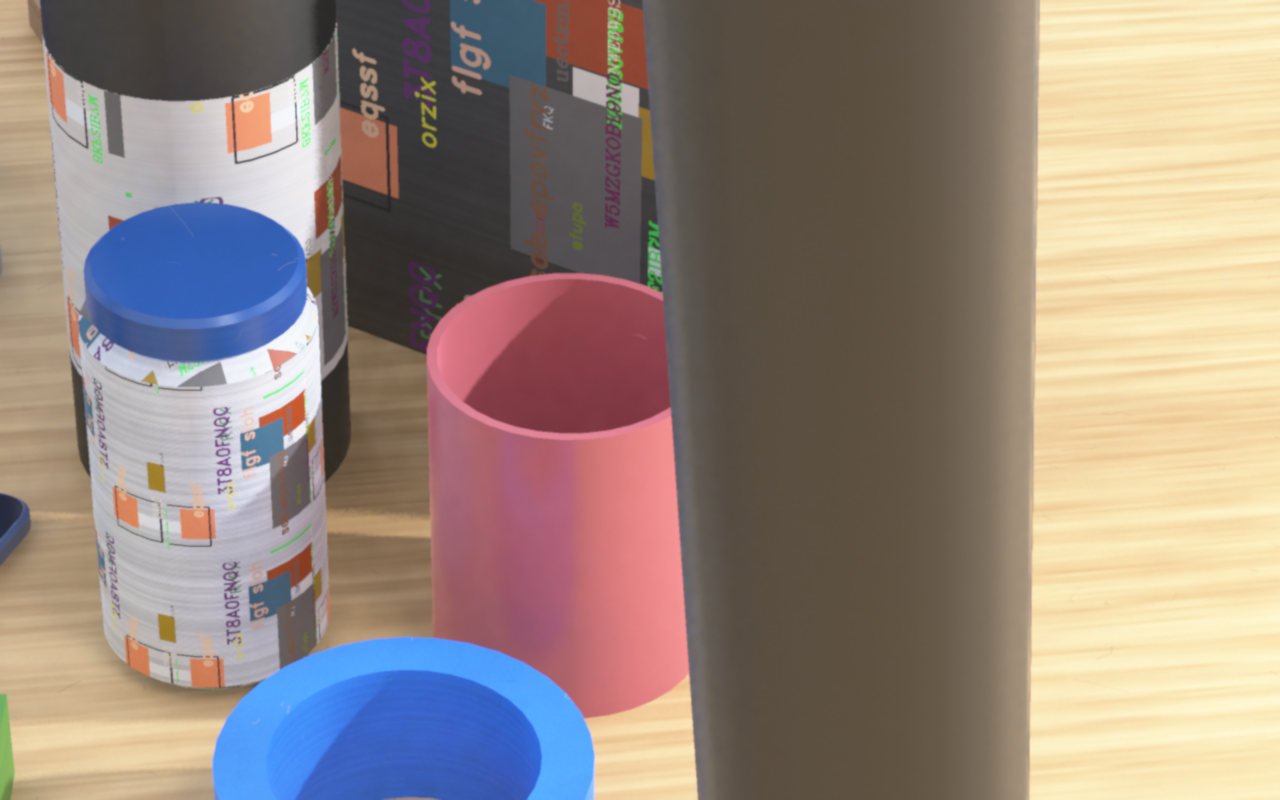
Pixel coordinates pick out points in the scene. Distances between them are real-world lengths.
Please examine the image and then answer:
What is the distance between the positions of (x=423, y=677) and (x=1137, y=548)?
9.94 inches

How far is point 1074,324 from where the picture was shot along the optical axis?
138.8 centimetres

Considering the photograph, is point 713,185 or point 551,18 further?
point 551,18

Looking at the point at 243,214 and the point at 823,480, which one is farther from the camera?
the point at 243,214

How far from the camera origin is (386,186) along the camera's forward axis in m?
1.337

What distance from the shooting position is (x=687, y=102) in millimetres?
639

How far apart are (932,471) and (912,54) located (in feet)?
0.291

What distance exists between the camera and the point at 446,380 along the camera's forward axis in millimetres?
1214

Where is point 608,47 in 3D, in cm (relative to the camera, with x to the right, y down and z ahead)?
(-1.0, -10.7, 125.6)

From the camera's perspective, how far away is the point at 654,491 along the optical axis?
118.1cm

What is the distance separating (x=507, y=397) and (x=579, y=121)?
0.311 feet

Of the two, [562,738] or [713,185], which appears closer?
[713,185]

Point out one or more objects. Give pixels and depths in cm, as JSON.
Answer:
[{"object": "jar", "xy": [205, 444], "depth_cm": 116.8}]

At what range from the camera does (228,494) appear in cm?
118.0

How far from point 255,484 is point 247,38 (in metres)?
0.130

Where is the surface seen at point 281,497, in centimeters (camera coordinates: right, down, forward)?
(-10.4, 2.8, 119.1)

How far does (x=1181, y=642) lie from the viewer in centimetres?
125.3

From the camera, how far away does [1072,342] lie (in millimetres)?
1380
